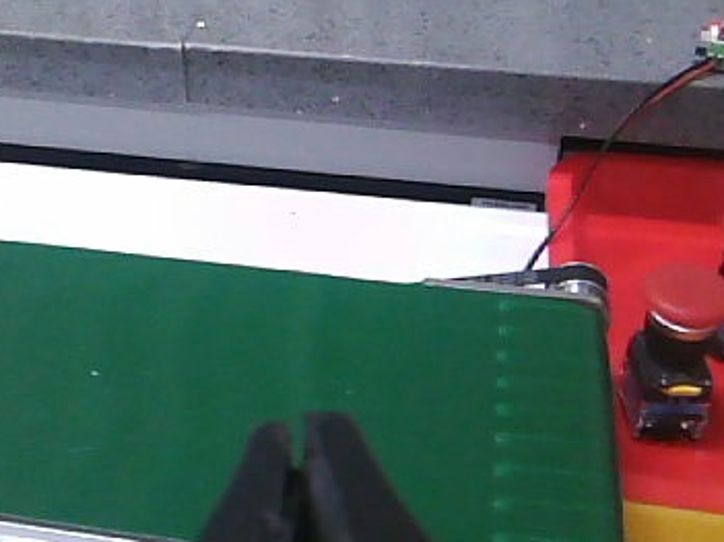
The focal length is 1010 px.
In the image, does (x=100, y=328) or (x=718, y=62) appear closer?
(x=100, y=328)

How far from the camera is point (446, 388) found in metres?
0.403

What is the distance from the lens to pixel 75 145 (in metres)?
0.643

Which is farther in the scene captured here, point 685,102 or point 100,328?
point 685,102

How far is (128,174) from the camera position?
2.132 ft

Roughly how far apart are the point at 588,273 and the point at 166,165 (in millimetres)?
300

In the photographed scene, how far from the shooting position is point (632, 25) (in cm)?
60.0

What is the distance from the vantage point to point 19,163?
2.149 feet

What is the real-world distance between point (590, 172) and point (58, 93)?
318mm

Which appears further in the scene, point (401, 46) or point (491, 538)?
point (401, 46)

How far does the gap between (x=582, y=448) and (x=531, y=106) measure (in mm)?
242

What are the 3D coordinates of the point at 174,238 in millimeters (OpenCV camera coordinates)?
(-110, -19, 589)

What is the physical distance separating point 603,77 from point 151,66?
254 mm

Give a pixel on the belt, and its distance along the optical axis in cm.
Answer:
[112, 359], 41.0 cm

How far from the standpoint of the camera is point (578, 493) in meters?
0.366

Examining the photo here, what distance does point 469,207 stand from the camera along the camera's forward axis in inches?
24.43

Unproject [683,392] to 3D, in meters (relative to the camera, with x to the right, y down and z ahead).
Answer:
(0.137, 0.051, 0.449)

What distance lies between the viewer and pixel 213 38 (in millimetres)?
578
